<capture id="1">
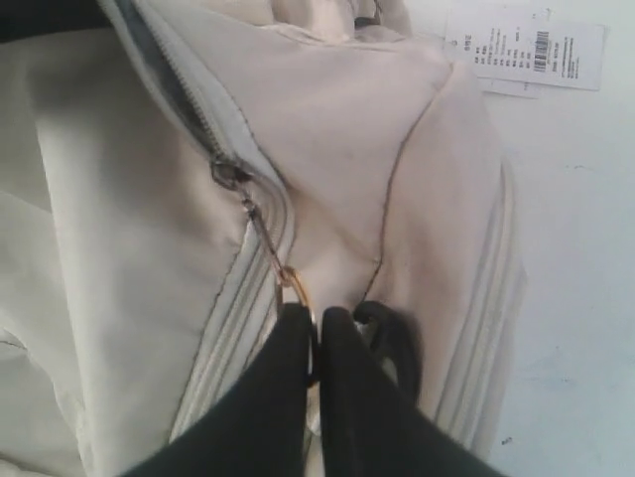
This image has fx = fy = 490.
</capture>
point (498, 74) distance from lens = 35.3 cm
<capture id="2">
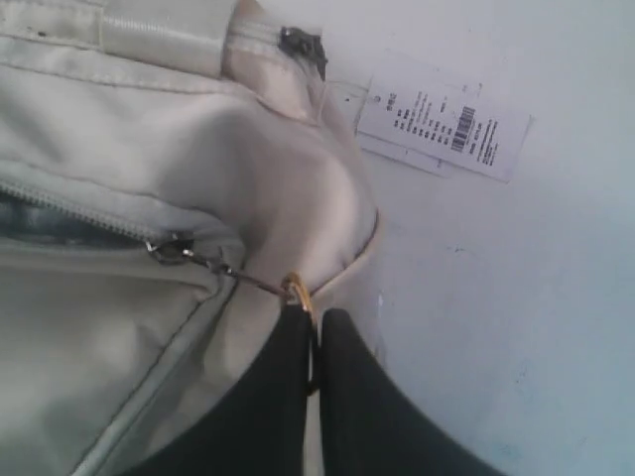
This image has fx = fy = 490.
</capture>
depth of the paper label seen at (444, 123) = 32.8 cm
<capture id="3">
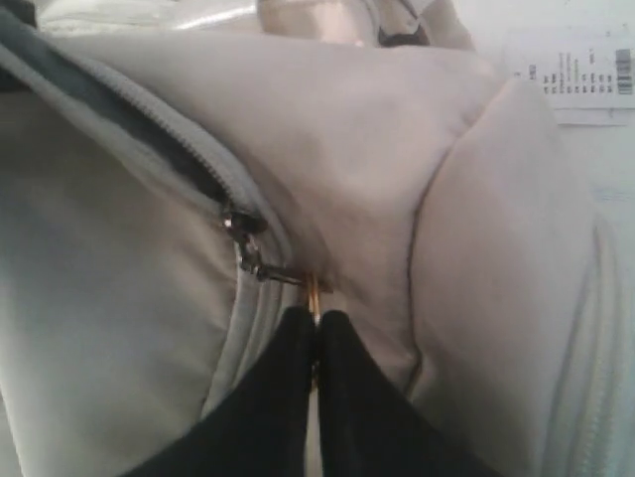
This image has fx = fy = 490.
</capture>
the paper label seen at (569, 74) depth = 31.3 cm
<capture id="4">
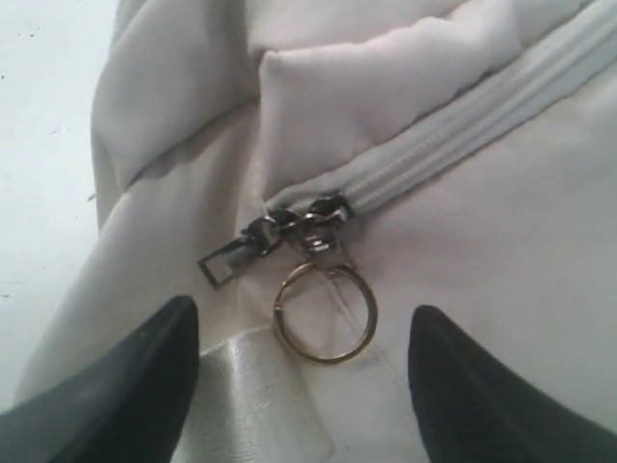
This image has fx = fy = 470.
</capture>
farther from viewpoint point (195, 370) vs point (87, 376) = point (195, 370)
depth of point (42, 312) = 23.1 cm
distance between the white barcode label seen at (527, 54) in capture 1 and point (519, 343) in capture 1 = 20.3 cm
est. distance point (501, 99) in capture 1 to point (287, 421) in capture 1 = 33.0 cm
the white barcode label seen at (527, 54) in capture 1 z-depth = 35.2 cm
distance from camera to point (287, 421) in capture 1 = 7.3 cm
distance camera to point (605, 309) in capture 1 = 32.9 cm
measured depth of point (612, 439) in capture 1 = 32.1 cm
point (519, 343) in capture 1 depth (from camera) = 33.3 cm
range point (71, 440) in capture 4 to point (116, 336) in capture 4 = 9.9 cm
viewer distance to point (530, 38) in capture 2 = 33.2 cm
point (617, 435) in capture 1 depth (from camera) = 32.0 cm
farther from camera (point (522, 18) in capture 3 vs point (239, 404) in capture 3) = point (522, 18) in capture 3
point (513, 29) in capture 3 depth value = 32.9 cm
